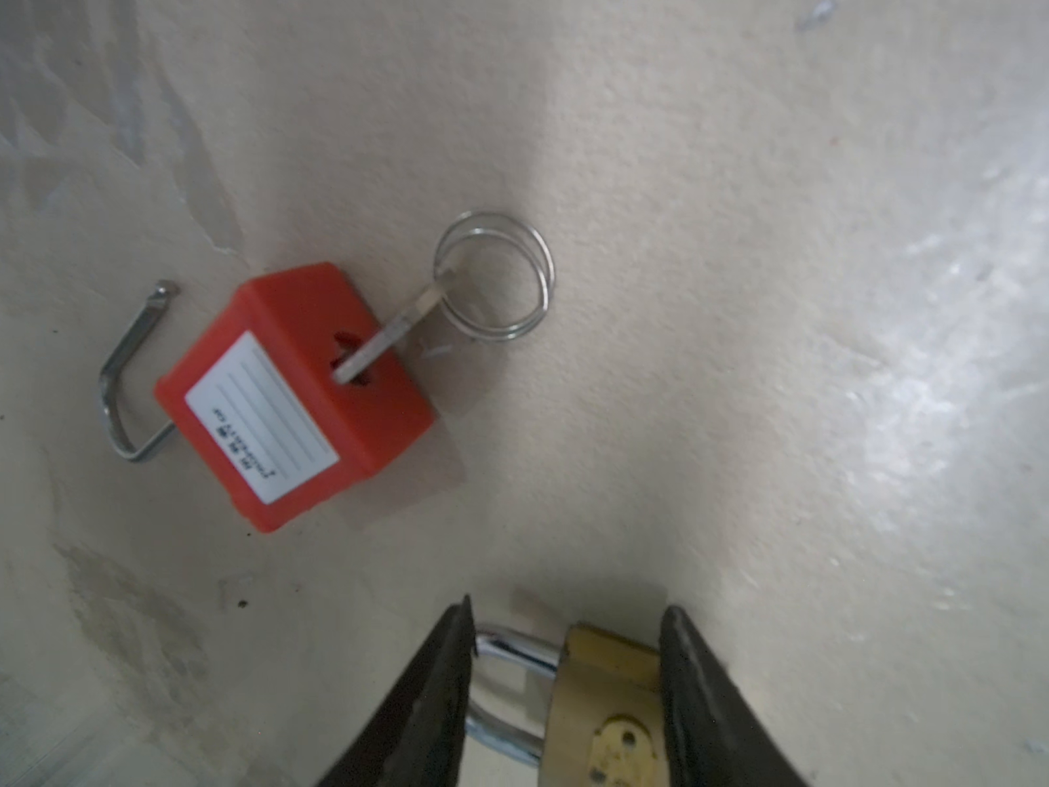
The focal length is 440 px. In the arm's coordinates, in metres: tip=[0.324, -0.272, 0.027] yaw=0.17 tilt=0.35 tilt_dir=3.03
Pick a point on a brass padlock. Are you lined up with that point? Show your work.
Brass padlock: at (602, 744)
Spot straight below the gripper: (580, 589)
Offset right in the image ≈ 0.010 m
Offset up in the image ≈ -0.023 m
Image right, in the arm's axes = (cos(yaw), sin(yaw)) = (cos(0.17), sin(0.17)) = (0.986, 0.169)
Image up, in the arm's axes = (-sin(yaw), cos(yaw)) = (-0.169, 0.986)
Move = offset right * image right + offset up * image up = 0.010 * (0.986, 0.169) + (-0.023) * (-0.169, 0.986) = (0.014, -0.021) m
Target = tip + move = (0.324, -0.272) + (0.014, -0.021) = (0.338, -0.293) m
Distance to move = sqrt(0.014^2 + (-0.021)^2) = 0.025 m
Lined up (within 0.02 m)? 0.025 >= 0.02, so no
